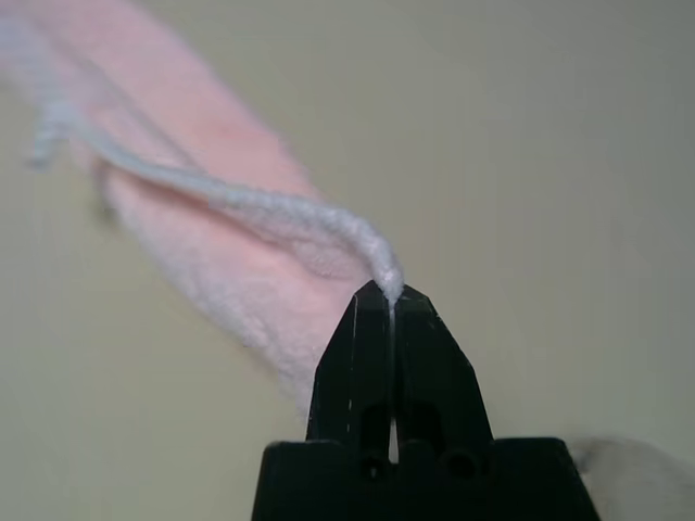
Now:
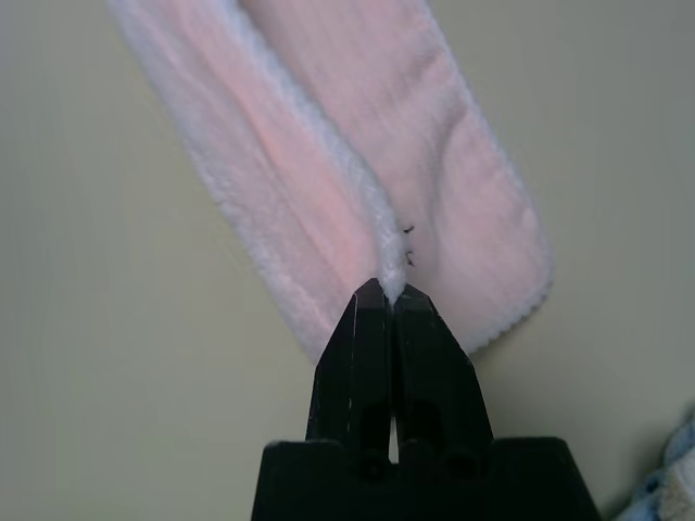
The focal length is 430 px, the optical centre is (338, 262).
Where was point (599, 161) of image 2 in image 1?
[423, 252]
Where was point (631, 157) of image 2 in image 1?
[446, 244]
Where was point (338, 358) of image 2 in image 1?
on the gripper
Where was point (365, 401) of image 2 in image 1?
on the gripper
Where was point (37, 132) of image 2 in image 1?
out of view
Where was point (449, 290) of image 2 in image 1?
hidden
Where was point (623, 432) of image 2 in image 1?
hidden
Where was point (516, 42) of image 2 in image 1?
[332, 170]
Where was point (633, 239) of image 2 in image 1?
[466, 311]
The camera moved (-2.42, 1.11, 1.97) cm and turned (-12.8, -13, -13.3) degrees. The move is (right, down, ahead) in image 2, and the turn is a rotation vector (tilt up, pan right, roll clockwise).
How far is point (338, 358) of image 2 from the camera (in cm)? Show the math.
Same point in image 1: it moves with the camera, so can't triangulate
Depth by eye: about 9.5 cm
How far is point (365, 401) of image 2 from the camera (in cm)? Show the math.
Same point in image 1: it moves with the camera, so can't triangulate
Depth by eye: about 8.1 cm
